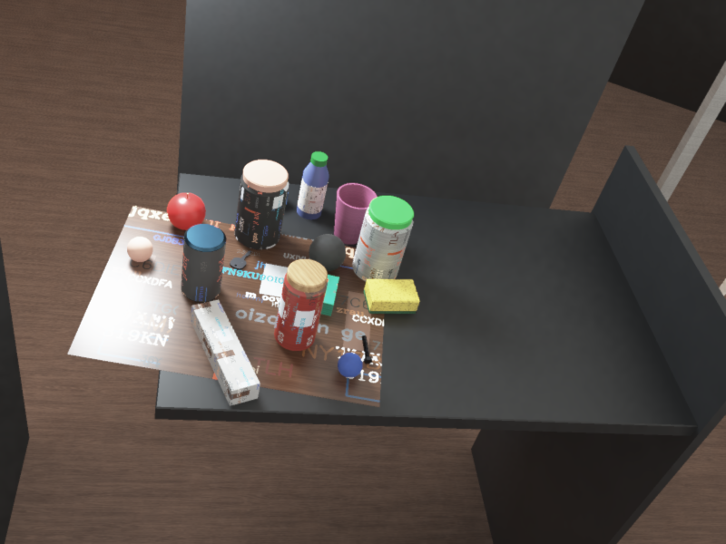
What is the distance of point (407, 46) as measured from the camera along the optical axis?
1654 millimetres

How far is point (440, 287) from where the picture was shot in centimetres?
146.1

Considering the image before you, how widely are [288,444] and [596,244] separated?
3.522ft

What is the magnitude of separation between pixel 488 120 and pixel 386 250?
1.926 feet

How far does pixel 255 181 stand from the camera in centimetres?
133.9

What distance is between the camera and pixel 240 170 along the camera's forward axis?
1828 mm

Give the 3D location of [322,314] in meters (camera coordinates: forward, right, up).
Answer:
(1.351, -0.069, -0.072)

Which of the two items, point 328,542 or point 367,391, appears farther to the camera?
point 328,542

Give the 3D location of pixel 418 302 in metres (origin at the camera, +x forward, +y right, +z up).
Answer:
(1.377, 0.097, -0.053)

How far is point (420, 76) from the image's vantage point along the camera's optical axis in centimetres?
170.6

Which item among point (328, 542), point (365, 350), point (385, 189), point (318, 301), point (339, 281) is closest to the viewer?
point (318, 301)

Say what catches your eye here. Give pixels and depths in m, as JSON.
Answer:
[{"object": "can", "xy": [202, 262], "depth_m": 1.250}]

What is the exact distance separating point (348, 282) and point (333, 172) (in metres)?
0.507

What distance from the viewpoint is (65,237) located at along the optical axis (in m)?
2.676

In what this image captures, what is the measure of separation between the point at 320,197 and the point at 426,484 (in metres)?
1.091

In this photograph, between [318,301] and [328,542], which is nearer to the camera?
[318,301]

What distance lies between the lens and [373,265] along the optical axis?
139.5 centimetres

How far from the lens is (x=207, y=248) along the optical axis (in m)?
1.236
